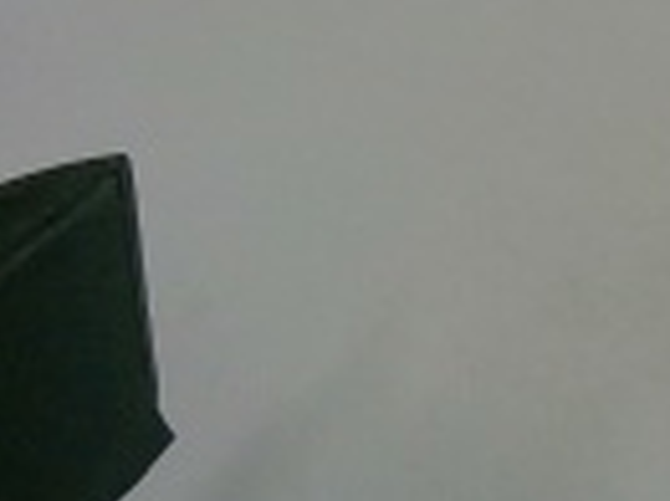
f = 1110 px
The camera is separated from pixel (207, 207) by 28.8 centimeters.
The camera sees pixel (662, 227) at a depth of 26.4 centimeters.
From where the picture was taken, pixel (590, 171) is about 28.0 centimeters away.
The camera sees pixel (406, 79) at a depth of 31.1 centimeters.
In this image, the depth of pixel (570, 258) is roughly 26.2 centimeters.
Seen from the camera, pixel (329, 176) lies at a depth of 29.0 centimeters.
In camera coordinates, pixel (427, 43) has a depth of 32.0 centimeters.
